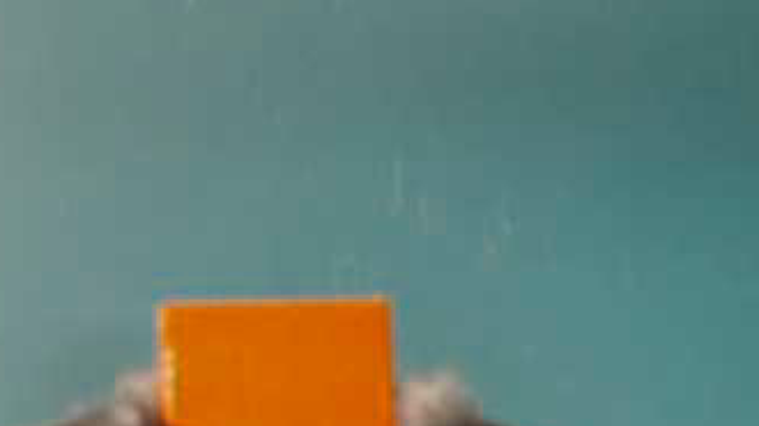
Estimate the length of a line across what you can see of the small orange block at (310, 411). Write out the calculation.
Real size ~ 2.3 cm
Endpoints: (163, 415), (391, 410)
Size in the image = sqrt((391 - 163)**2 + (415 - 410)**2) = 228 px
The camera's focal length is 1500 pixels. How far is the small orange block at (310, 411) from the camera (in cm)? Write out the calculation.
Depth = focal length * real size / size in the image = 1500 * 2.3 / 228 = 15.1 cm
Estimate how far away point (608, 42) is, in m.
0.354
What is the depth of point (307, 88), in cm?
34.5
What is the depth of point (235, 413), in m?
0.154
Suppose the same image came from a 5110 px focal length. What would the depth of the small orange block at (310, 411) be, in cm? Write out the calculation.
Depth = focal length * real size / size in the image = 5110 * 2.3 / 228 = 51.5 cm
